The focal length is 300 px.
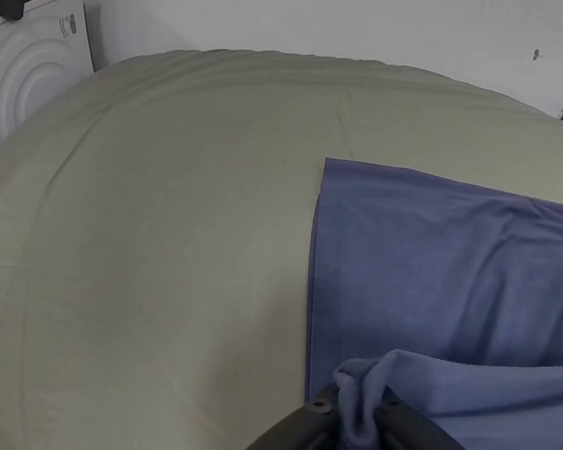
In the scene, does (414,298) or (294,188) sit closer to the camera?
(414,298)

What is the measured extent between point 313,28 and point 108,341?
97.5 centimetres

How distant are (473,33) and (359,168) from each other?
0.831 metres

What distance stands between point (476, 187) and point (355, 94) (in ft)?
1.042

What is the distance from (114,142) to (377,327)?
1.489ft

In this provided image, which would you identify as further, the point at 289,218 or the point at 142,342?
the point at 289,218

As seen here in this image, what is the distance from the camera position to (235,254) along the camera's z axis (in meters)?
0.255

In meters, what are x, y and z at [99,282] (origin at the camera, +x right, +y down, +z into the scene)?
(-0.170, 0.046, 0.240)

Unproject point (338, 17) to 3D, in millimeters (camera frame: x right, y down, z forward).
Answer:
(137, -659, 784)

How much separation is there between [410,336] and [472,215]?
0.547 feet

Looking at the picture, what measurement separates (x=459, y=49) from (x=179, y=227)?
98.0 centimetres

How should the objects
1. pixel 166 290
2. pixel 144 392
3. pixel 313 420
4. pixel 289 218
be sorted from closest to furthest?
pixel 313 420 → pixel 144 392 → pixel 166 290 → pixel 289 218

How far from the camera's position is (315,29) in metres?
0.826

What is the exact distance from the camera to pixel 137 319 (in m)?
0.214

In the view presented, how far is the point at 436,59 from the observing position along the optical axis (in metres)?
0.784

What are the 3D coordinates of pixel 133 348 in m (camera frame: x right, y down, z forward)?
(-0.116, 0.087, 0.197)

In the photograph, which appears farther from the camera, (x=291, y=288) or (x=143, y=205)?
(x=143, y=205)

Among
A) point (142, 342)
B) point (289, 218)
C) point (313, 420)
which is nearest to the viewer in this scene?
point (313, 420)

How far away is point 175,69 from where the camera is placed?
68.0 centimetres

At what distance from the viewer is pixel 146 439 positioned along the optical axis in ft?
0.490

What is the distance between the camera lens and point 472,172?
0.344 meters

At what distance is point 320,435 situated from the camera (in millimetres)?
69

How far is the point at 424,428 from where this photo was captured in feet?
0.208
